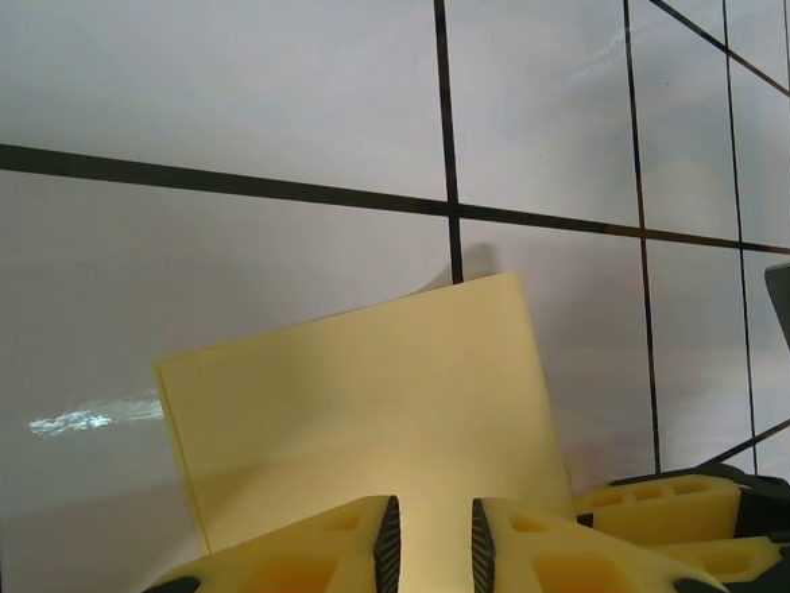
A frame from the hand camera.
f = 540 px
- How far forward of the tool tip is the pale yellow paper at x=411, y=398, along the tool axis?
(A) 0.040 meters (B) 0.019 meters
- (A)
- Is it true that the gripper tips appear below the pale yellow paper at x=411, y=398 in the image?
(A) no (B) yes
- (B)
